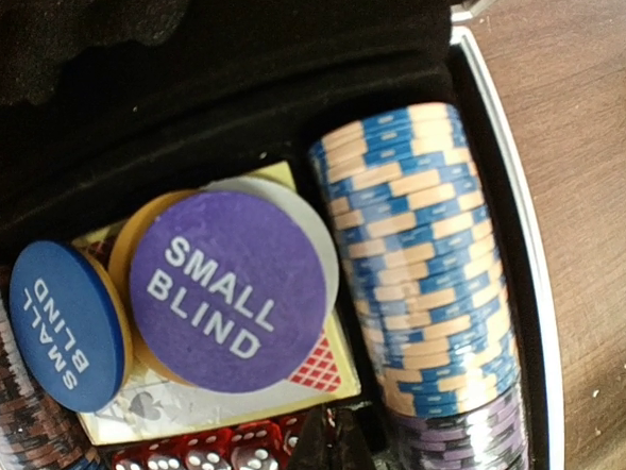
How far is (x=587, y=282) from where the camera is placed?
11.4 cm

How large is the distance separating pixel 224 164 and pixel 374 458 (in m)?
0.10

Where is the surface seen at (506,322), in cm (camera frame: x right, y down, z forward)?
(4.5, 2.0, 7.4)

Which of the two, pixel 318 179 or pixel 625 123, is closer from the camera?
pixel 318 179

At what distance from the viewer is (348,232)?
0.257 ft

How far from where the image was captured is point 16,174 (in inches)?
2.88

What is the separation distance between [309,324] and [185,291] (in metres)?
0.03

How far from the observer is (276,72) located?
7.4 cm

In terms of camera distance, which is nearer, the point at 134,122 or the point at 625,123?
the point at 134,122

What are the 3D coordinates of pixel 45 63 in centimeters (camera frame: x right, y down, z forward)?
(-6.1, -3.9, 5.9)

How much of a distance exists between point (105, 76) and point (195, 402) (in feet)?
0.29

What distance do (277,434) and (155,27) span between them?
0.386 ft

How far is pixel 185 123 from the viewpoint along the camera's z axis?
0.244 ft

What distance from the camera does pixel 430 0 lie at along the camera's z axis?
0.07 meters

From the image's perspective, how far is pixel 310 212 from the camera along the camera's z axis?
83 millimetres

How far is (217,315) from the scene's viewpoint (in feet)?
0.25

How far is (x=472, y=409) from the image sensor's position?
7.0 cm

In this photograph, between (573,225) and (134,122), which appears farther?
(573,225)

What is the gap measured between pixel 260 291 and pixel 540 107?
0.397 feet

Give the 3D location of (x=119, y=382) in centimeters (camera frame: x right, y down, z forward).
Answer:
(-4.9, 3.7, 7.6)

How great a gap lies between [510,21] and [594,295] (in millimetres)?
117
